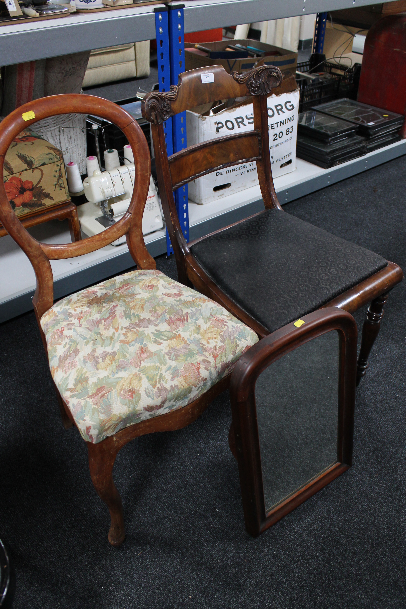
From the lens, the mirror glass is about 1.77 metres away.
The point at x=46, y=39 is at a depth of 1.89 metres.
The photo places the wooden mirror frame at a depth of 1.57 metres.
The black plastic crate located at x=329, y=86 is at a depth of 3.42 metres.
